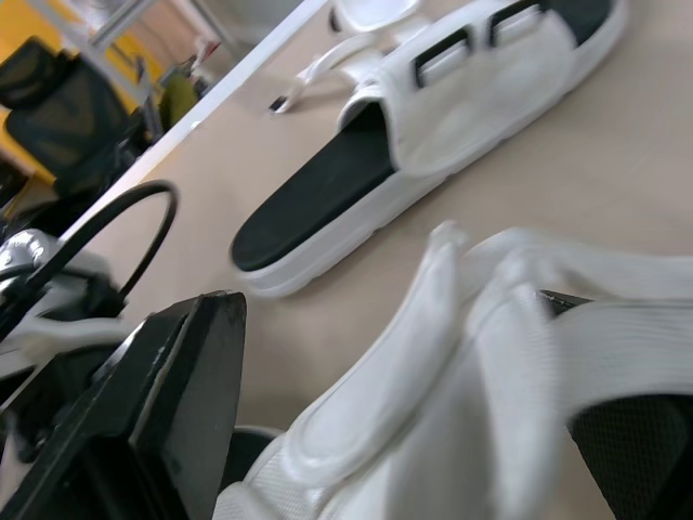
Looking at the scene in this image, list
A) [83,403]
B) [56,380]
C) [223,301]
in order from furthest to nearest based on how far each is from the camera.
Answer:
[56,380], [223,301], [83,403]

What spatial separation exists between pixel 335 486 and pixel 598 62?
0.228m

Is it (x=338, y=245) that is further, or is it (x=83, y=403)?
(x=338, y=245)

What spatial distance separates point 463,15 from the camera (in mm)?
177

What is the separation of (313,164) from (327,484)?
0.640 ft

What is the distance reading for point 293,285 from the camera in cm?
23.2

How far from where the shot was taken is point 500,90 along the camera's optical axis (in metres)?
0.196

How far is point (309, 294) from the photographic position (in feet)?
0.780

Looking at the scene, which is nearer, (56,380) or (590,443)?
(590,443)

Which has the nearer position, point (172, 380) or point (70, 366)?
point (172, 380)

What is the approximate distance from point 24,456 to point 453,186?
0.231 metres

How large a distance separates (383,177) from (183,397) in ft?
0.536

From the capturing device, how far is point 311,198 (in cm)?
23.2

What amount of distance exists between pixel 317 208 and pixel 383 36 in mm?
126

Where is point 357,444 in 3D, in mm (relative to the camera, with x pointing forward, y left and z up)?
(89, -3, -38)

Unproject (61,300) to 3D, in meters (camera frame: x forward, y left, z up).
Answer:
(0.205, 0.139, -0.017)

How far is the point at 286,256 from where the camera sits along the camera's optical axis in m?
0.223

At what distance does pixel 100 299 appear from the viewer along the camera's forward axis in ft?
0.697

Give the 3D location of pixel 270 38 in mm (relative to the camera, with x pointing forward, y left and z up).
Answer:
(595, 107, 320)

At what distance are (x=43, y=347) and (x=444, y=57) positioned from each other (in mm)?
210

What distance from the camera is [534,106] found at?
20.4cm

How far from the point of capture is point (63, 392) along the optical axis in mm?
179

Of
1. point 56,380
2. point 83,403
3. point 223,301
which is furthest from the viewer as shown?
point 56,380
